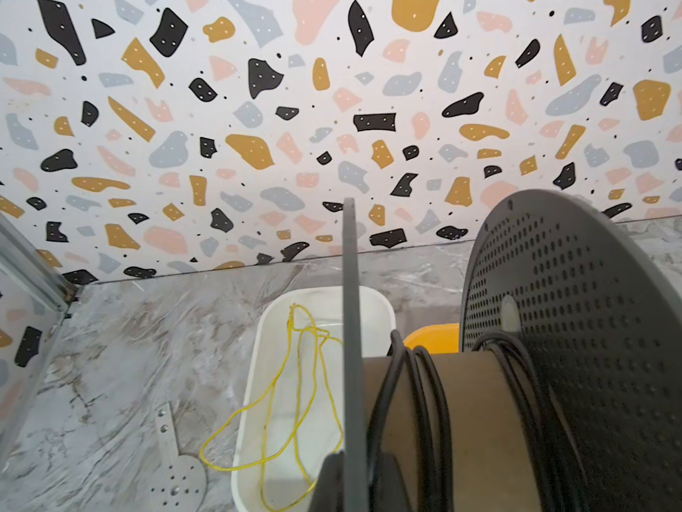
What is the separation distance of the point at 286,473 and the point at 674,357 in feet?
1.432

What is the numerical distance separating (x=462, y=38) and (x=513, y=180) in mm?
214

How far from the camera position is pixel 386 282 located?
23.13 inches

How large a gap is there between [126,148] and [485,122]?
44.3 centimetres

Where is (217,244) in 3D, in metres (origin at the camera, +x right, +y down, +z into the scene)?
(-0.186, -0.017, 0.632)

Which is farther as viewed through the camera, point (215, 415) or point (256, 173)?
point (256, 173)

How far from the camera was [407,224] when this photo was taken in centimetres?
61.8

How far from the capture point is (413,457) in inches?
4.39

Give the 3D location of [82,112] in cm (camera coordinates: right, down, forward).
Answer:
(-28.9, -15.1, 47.5)

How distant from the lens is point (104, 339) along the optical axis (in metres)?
0.597

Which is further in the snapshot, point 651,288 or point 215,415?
point 215,415

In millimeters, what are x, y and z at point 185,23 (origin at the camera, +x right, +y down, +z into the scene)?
(-153, -216, 412)

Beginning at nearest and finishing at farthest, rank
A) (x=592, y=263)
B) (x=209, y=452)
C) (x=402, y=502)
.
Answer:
(x=402, y=502), (x=592, y=263), (x=209, y=452)

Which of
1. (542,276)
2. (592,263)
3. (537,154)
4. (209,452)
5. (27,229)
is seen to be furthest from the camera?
(27,229)

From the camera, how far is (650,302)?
0.080 metres

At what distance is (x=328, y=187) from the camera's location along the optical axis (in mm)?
564

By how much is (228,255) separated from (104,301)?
19.3 centimetres

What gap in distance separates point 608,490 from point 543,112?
0.489m

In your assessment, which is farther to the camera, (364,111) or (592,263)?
(364,111)

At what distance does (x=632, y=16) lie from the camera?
16.17 inches

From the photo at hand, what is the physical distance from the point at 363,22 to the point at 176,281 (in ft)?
1.450

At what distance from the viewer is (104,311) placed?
2.056ft

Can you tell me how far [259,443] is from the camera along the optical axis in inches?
17.59
